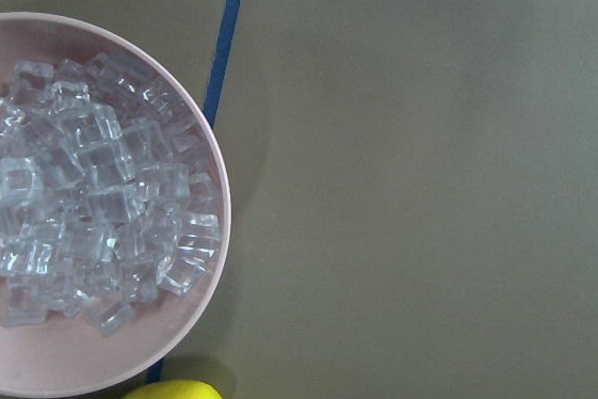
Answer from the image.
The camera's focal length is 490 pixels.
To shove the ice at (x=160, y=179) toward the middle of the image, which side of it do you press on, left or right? Left
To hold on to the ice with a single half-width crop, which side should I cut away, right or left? Right
